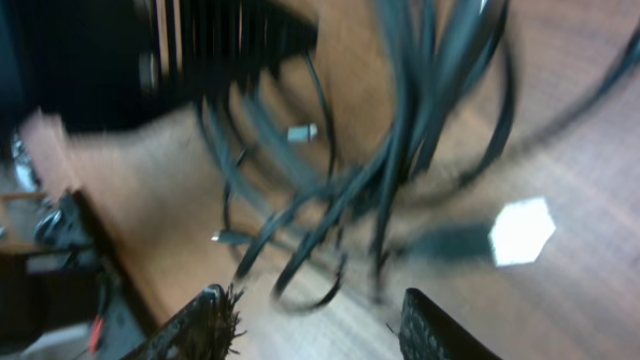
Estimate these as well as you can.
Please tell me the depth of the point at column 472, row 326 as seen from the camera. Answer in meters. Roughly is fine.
about 0.25 meters
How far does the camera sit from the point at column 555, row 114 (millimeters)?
about 236 millimeters
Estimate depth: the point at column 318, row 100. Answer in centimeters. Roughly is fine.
about 32 centimeters
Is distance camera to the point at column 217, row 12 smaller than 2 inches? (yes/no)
no
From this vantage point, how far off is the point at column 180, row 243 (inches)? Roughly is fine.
about 15 inches
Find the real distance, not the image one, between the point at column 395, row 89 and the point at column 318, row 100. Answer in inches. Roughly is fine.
about 3 inches
